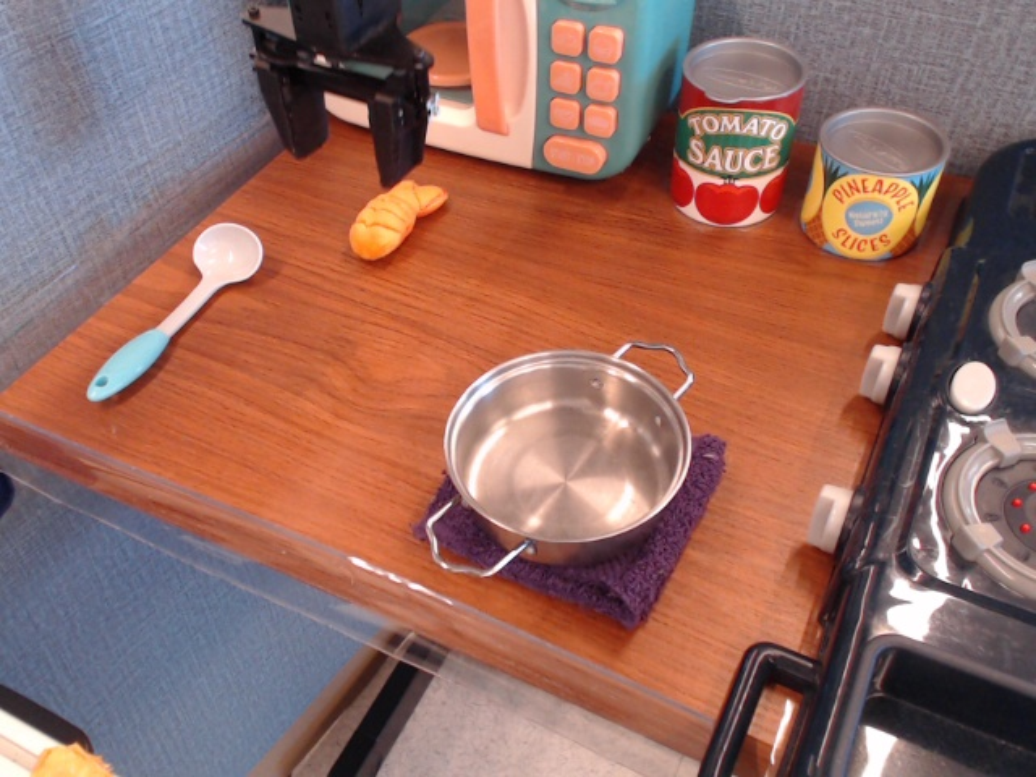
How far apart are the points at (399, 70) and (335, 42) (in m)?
0.030
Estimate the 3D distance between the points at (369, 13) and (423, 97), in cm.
4.4
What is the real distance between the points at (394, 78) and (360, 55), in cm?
1.7
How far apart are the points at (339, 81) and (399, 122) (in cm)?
3.9
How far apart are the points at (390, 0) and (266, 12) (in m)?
0.061
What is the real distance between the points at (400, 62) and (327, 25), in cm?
3.5
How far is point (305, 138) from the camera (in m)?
0.490
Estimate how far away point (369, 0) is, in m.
0.432
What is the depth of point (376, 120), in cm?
44.3
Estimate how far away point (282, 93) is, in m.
0.463
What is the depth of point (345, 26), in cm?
42.3
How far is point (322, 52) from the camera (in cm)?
43.2
